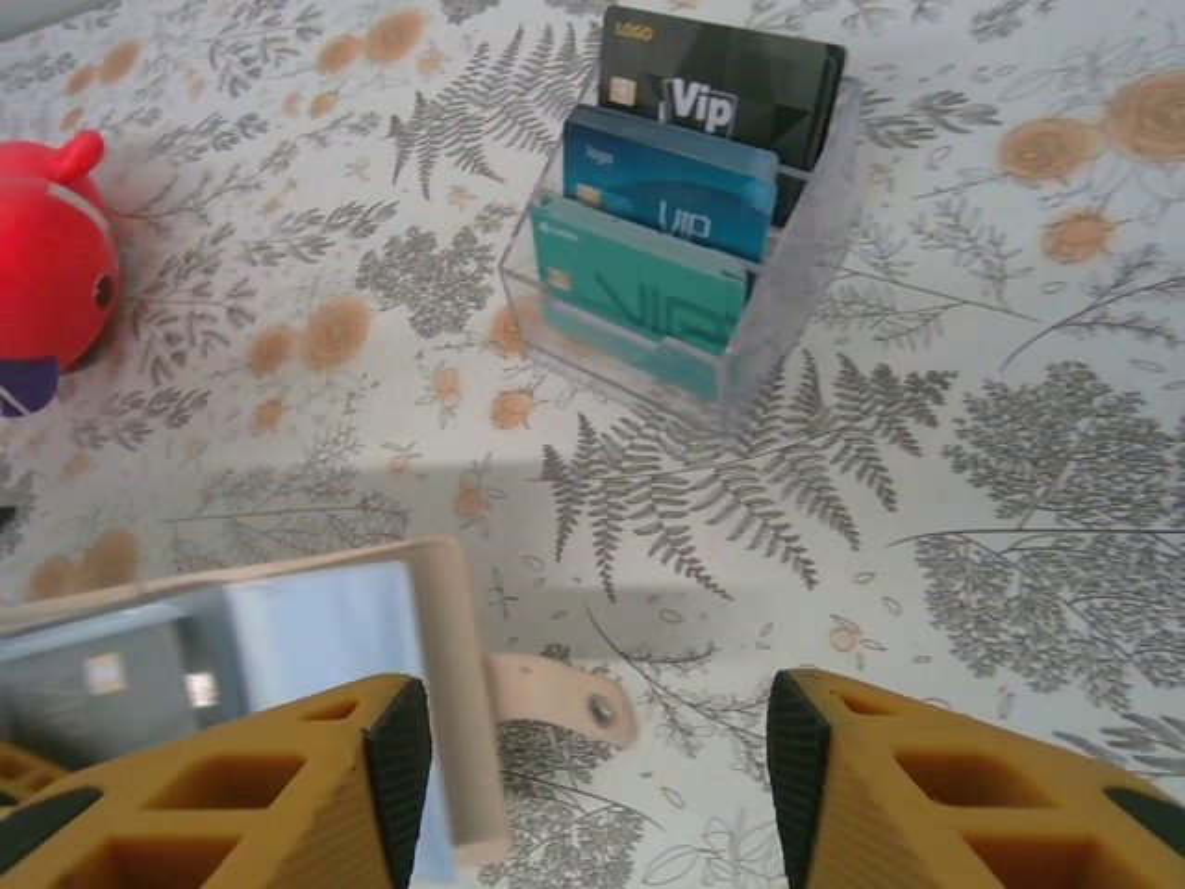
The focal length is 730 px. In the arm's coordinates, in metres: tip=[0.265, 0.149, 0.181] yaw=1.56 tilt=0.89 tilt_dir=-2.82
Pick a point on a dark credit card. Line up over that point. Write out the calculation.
Dark credit card: at (112, 676)
Spot straight below the gripper: (790, 715)
Error right in the picture ≈ -0.178 m
Error up in the picture ≈ 0.011 m
Picture right, in the arm's axes = (cos(yaw), sin(yaw)) = (cos(1.56), sin(1.56)) = (0.011, 1.000)
Picture up, in the arm's axes = (-sin(yaw), cos(yaw)) = (-1.000, 0.011)
Move = error right × picture right + error up × picture up = -0.178 × (0.011, 1.000) + 0.011 × (-1.000, 0.011) = (-0.013, -0.178) m
Goal = tip + move = (0.265, 0.149) + (-0.013, -0.178) = (0.252, -0.029) m
Distance to move = √((-0.013)² + (-0.178)²) = 0.178 m
Lined up already (within 0.02 m)? 0.178 ≥ 0.02, so no
